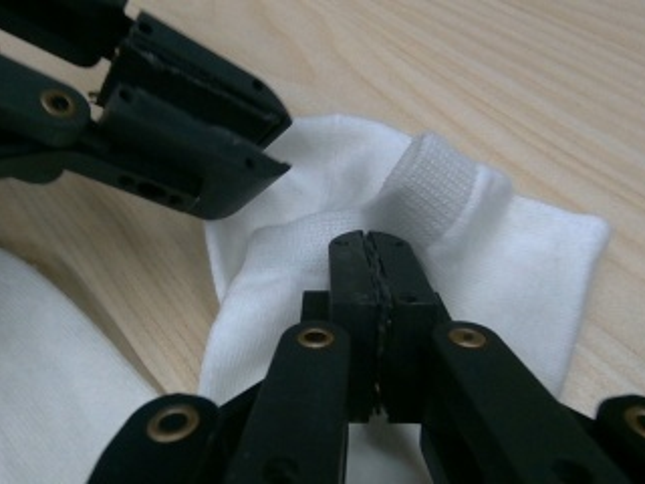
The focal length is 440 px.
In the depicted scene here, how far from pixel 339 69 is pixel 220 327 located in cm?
10.8

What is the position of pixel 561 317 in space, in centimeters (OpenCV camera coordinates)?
(5.7, 1.8, 10.4)

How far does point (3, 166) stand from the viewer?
78mm

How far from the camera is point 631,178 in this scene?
5.13 inches

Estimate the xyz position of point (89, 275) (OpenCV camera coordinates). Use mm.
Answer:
(-67, 10, 127)

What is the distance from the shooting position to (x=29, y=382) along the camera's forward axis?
0.113 meters

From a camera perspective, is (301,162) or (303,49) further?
(303,49)

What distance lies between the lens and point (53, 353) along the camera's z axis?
11.6 cm

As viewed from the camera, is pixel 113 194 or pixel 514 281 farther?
pixel 113 194

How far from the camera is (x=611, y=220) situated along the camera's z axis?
12.4 cm

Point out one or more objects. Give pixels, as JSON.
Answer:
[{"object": "ribbed band", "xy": [434, 192]}]

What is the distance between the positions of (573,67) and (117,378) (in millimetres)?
174

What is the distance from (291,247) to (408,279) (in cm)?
3.0

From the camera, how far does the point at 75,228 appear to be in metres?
0.135

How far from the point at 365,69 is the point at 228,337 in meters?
0.112

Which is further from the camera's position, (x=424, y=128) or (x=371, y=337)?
(x=424, y=128)

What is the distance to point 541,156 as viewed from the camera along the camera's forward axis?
0.445 feet

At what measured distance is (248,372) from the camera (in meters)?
0.090
